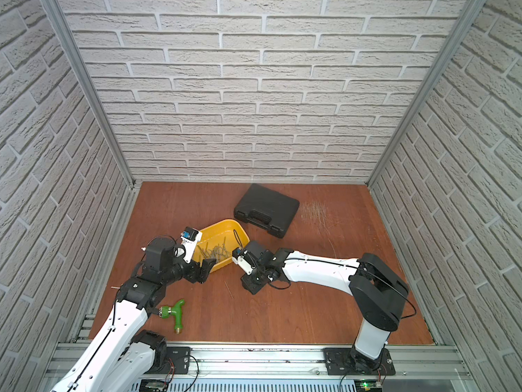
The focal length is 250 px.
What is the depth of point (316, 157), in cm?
116.2
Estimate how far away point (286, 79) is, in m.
0.890
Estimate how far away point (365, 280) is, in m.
0.477
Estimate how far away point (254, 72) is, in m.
0.870
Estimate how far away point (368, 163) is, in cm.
118.0
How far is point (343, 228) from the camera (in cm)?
107.1
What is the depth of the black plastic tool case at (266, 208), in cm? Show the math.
Real size ≈ 24.1 cm
Edge pixels: (241, 196), (292, 221)
Size in pixels = √((292 - 241)² + (221 - 196)²) = 57 px
Depth = focal length · real size / size in pixels = 250 · 24.1 / 57 = 105.7 cm
